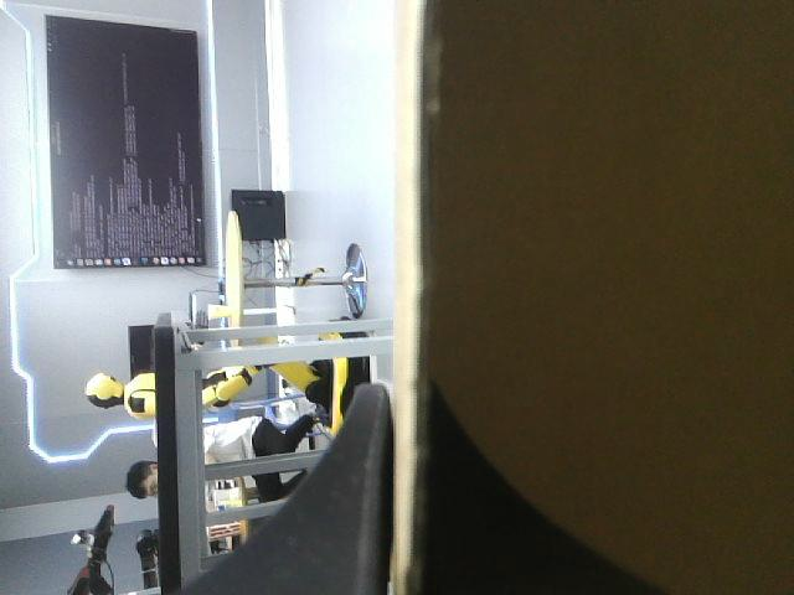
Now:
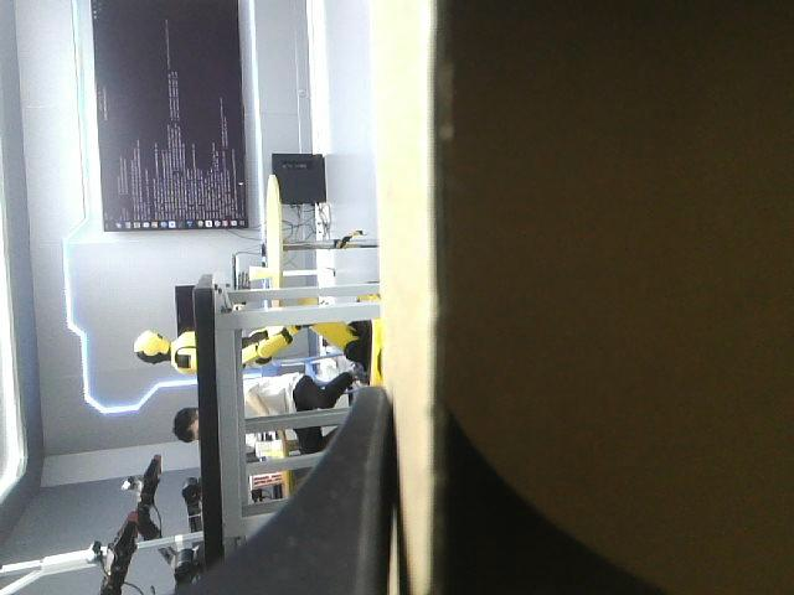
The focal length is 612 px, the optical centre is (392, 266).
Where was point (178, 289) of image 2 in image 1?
[131, 329]
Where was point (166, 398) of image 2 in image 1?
[118, 445]
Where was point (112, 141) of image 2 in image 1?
[64, 178]
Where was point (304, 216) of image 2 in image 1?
[263, 253]
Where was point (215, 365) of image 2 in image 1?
[174, 406]
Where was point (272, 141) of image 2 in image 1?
[231, 178]
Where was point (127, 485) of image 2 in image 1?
[77, 539]
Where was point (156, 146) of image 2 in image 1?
[111, 181]
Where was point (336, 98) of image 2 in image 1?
[297, 136]
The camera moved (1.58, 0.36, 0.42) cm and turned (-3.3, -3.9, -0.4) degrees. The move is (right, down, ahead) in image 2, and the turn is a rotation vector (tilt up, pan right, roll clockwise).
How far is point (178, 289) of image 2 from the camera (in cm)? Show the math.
Same point in image 1: (131, 329)
Lens distortion: small
Without the rotation = (131, 329) rotated by (3.3, 3.9, 0.4) degrees = (180, 291)
Disparity in x = 180 - 178 = 2 px, too small to triangulate
Depth by eye: about 457.8 cm
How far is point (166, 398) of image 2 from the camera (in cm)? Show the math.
Same point in image 1: (118, 445)
Lens distortion: small
Without the rotation = (118, 445) rotated by (3.3, 3.9, 0.4) degrees = (169, 401)
Disparity in x = 169 - 166 = 3 px, too small to triangulate
Depth by eye: about 477.4 cm
